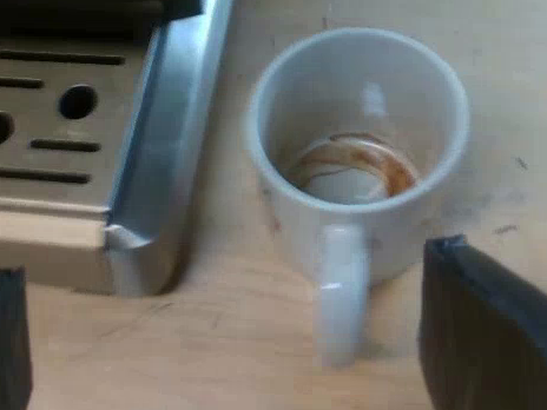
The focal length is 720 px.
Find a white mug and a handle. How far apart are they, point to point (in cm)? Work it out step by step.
White mug: pixel (357, 119), depth ≈ 34.1 cm
Handle: pixel (344, 269), depth ≈ 25.8 cm
Difference in the image plane ≈ 6.0 cm
Depth difference = 34.1 − 25.8 = 8.3 cm
Distance = √(difference in the image plane² + depth difference²) = √(6.0² + 8.3²) = 10.2 cm
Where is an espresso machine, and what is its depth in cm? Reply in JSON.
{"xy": [27, 1], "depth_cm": 37.2}
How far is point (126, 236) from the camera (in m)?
0.31
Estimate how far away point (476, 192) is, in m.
0.35
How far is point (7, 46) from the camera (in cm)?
36.4
